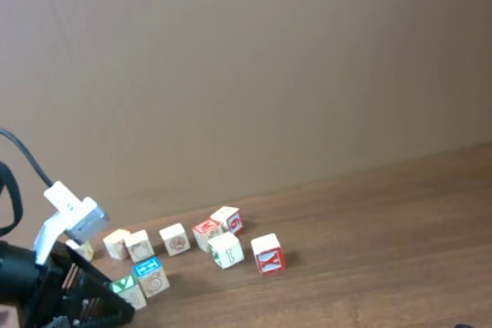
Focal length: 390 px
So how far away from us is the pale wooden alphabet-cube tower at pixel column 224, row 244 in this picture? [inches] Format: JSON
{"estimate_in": 18.3}

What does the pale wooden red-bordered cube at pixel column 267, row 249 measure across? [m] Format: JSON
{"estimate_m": 0.032}

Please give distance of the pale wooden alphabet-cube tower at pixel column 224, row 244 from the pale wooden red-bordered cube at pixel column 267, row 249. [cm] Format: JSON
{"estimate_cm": 6.0}

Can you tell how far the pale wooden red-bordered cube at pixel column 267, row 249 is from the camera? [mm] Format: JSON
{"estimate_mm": 432}

